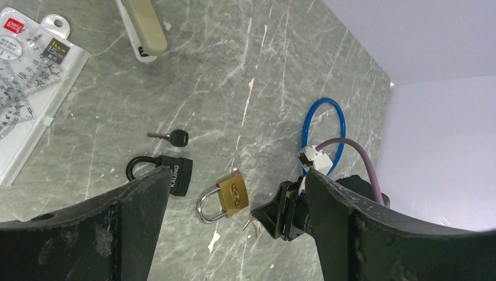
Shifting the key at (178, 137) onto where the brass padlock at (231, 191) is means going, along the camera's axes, 3.1 in to the right, 3.7 in down and 2.3 in forward.
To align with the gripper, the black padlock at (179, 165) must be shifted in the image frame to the right.
